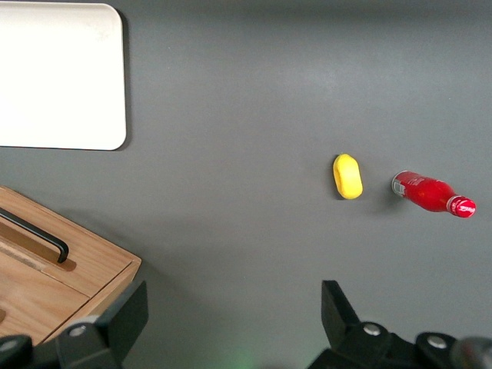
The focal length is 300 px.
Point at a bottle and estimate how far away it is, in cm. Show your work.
Pixel: (431, 194)
Endpoints: (429, 210), (438, 180)
Size in pixels = √((438 - 429)² + (210 - 180)²) = 31 px
Physical size ≈ 5.1 cm
Depth = focal length × physical size / size in pixels = 300 × 5.1 / 31 = 49.4 cm
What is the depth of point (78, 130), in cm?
58.0
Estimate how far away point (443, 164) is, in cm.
56.3
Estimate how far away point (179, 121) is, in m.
0.570
